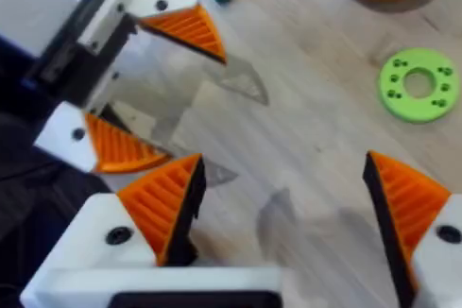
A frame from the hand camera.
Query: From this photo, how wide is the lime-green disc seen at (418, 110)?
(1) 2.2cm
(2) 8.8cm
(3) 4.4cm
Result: (2)
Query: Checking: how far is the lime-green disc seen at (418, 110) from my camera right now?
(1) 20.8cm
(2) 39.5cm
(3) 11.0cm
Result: (2)
